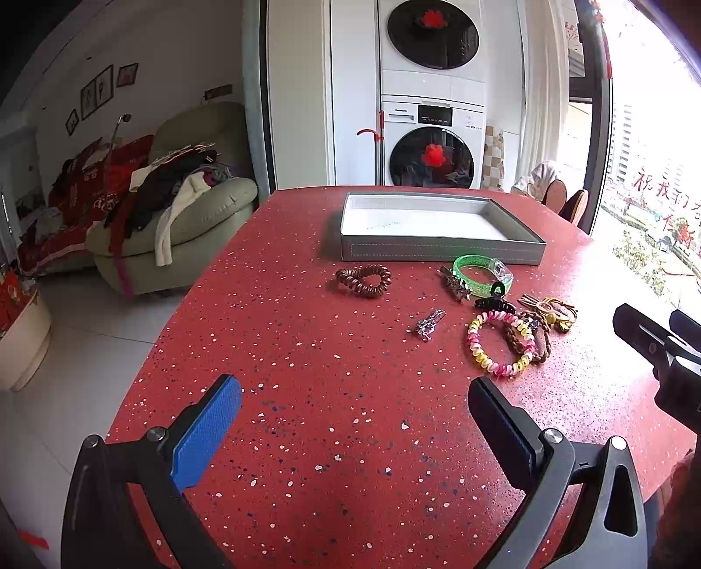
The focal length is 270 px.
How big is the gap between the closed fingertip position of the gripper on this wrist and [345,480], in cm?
7.2

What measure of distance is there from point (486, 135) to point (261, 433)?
1.740 metres

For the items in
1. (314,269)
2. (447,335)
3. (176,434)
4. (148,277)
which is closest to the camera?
(176,434)

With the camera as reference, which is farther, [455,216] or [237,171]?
[237,171]

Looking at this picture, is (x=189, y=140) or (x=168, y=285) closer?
(x=168, y=285)

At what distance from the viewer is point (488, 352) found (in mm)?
209

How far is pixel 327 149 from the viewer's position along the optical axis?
1098 mm

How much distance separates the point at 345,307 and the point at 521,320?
171 millimetres

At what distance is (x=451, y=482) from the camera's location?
0.127 meters

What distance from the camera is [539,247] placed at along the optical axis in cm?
30.9

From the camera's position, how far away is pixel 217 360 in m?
0.212

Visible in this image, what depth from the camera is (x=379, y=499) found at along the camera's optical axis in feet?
0.403

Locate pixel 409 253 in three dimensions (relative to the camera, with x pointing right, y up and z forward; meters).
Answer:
(0.070, 0.057, 0.326)

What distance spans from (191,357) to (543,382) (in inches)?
12.21

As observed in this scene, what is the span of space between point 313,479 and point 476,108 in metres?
1.678

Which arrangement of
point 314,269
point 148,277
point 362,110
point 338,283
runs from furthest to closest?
point 362,110 > point 148,277 > point 314,269 > point 338,283

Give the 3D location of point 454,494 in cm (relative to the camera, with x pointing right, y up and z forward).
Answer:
(5.9, -11.4, 12.0)

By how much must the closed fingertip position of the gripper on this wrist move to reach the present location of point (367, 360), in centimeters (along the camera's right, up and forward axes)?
(1.2, -1.4, 8.0)

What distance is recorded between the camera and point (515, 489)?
113 millimetres

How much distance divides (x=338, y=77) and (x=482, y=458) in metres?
1.627

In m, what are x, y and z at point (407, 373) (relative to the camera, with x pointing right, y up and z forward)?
(0.041, -0.057, 0.199)

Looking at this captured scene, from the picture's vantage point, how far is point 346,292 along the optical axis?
286 mm

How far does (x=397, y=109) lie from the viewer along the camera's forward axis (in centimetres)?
117.6

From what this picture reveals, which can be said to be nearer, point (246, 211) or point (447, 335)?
point (447, 335)

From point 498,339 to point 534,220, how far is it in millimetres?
448

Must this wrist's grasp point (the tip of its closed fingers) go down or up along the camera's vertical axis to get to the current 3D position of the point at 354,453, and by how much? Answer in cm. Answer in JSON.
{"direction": "down", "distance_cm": 6.1}

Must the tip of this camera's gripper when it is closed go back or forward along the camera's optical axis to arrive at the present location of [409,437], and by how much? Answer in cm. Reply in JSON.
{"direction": "forward", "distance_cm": 2.5}
